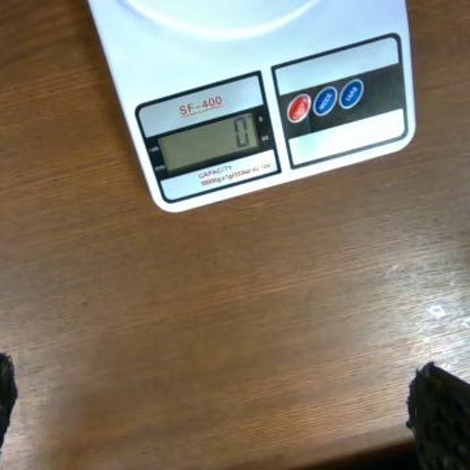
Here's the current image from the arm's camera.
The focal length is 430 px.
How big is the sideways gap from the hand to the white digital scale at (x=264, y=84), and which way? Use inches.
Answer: 0.9 in to the right
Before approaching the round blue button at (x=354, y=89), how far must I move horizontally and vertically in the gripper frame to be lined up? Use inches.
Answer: 2.8 in to the right / 1.7 in up
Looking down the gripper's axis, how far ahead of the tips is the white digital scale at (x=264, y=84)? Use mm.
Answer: 162 mm
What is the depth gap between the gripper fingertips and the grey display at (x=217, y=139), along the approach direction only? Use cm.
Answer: 15.8 cm
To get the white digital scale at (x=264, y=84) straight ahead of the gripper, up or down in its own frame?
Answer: Up
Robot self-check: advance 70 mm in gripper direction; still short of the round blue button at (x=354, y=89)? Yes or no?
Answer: Yes
